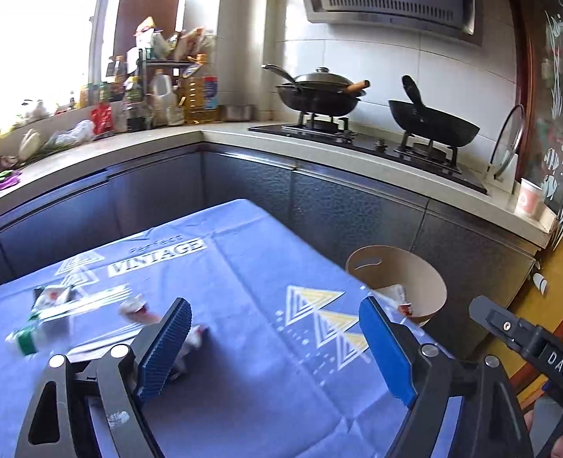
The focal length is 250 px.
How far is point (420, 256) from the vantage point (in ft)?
1.87

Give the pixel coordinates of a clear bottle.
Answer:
(33, 337)

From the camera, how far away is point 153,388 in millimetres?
64

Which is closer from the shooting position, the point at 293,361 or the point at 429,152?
the point at 293,361

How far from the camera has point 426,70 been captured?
73.8 cm

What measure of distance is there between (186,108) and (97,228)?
2.189 feet

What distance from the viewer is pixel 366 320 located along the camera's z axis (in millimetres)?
108

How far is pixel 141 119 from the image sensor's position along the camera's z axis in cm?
87.6

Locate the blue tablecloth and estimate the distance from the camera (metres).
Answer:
(245, 271), 0.358 metres

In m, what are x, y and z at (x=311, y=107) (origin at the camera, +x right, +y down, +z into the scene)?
(0.101, -0.400, 0.738)

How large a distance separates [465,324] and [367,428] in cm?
59.8

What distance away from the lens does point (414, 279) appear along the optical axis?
49.2 cm

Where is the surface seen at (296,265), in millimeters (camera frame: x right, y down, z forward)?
(23, 57, 375)

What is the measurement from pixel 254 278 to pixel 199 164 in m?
0.66

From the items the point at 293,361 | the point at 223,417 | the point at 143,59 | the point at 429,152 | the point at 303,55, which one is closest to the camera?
the point at 223,417

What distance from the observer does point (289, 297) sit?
32.0 cm

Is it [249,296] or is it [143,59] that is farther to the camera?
[143,59]

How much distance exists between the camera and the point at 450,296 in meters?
0.55

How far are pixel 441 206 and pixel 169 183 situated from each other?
823 millimetres
